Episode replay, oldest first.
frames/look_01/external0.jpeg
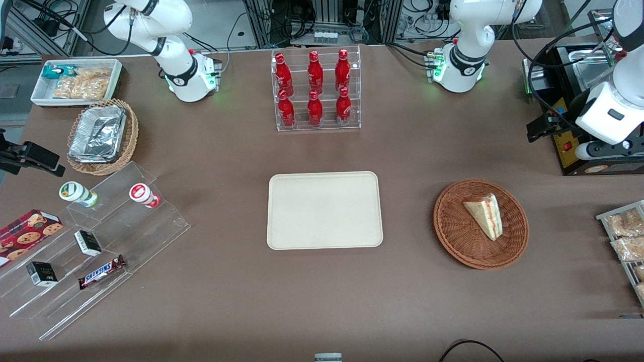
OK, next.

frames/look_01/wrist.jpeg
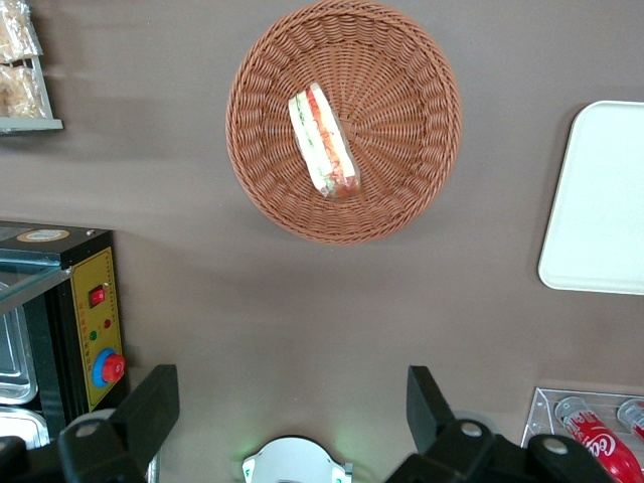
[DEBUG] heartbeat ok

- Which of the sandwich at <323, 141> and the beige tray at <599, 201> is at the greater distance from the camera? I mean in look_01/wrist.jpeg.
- the beige tray
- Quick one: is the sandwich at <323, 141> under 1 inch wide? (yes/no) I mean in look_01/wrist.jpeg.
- no
